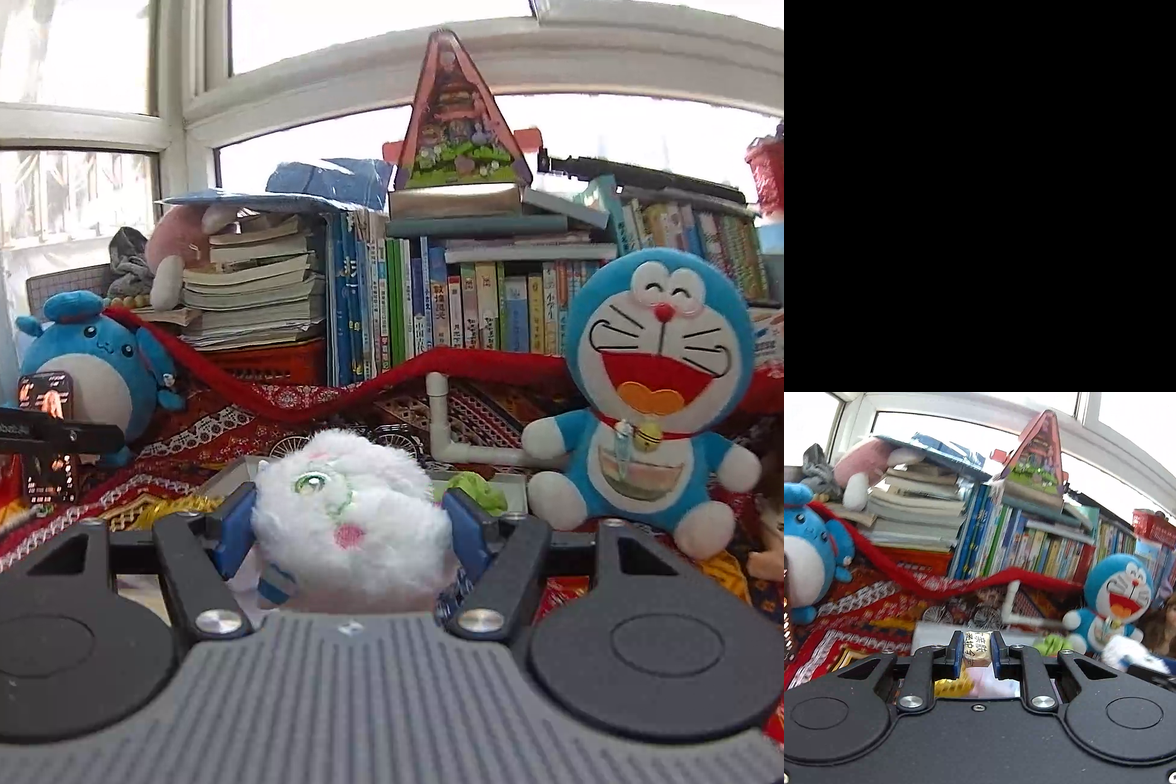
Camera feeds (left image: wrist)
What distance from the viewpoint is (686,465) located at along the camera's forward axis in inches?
12.28

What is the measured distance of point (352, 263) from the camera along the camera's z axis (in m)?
0.51

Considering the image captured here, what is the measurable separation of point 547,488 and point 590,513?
0.05 m

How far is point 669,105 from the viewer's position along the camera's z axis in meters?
0.50

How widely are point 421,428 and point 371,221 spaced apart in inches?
10.13

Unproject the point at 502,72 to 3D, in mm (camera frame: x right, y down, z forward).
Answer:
(184, -490, 553)

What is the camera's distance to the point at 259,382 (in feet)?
1.87

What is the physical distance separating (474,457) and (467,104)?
46.2cm

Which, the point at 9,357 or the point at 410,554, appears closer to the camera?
the point at 410,554

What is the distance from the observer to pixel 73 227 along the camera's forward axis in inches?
22.57

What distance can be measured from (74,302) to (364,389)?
15.32 inches

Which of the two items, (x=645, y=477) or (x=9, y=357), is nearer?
(x=645, y=477)

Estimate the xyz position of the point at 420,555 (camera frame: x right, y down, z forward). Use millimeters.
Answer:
(8, 43, 114)

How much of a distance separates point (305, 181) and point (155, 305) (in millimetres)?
327

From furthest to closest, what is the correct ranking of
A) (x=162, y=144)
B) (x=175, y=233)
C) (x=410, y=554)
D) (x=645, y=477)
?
(x=162, y=144) → (x=175, y=233) → (x=645, y=477) → (x=410, y=554)

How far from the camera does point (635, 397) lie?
316 millimetres

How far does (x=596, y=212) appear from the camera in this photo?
45.0cm

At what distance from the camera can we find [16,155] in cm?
43.6

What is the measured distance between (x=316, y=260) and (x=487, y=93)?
323mm

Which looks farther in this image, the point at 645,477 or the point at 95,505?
the point at 95,505

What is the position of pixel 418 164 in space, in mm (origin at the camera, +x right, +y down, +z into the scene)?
(40, -303, 546)

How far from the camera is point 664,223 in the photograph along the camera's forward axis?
45.4 cm

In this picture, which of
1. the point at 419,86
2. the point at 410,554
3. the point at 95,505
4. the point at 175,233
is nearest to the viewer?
the point at 410,554
